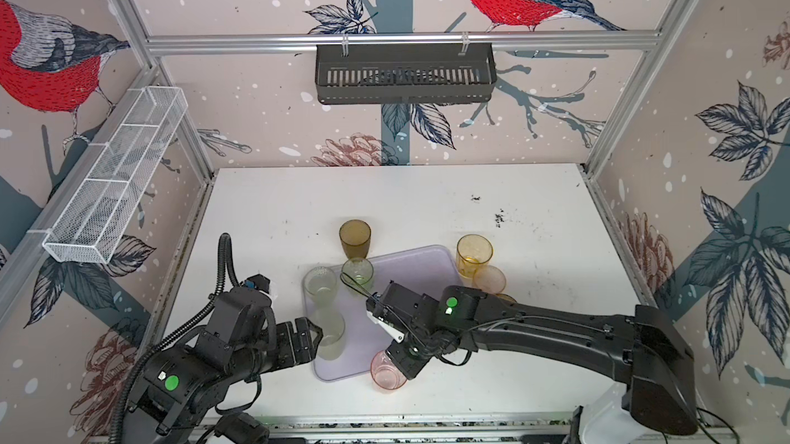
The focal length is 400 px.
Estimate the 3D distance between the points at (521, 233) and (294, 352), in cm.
72.2
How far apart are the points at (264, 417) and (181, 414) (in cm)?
42.0
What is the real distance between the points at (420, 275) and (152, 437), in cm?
65.8
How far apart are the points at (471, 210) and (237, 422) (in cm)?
76.5
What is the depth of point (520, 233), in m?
1.089
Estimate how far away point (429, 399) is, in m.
0.822
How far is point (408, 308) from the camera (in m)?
0.596
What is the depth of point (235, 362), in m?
0.518
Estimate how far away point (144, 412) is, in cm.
43.7
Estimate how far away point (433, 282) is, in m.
0.990
